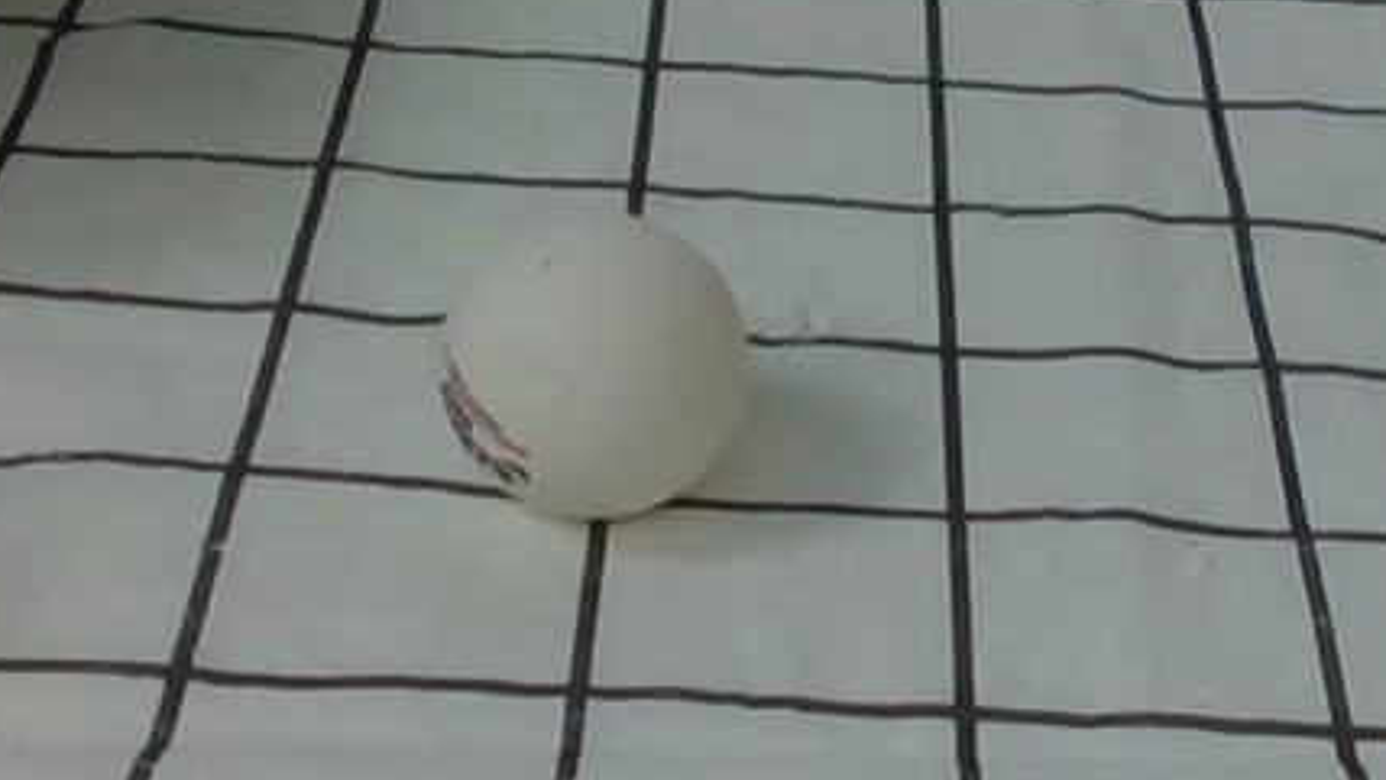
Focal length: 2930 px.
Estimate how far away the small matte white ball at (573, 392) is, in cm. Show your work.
Actual size ≈ 3.8 cm
Endpoints: (493, 472), (704, 262)
Size in the image = √((704 − 493)² + (472 − 262)²) = 298 px
Distance = focal length × actual size / size in the image = 2930 × 3.8 / 298 = 37.4 cm
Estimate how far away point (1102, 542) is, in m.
0.395
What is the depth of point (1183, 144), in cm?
48.6
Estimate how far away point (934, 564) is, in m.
0.387
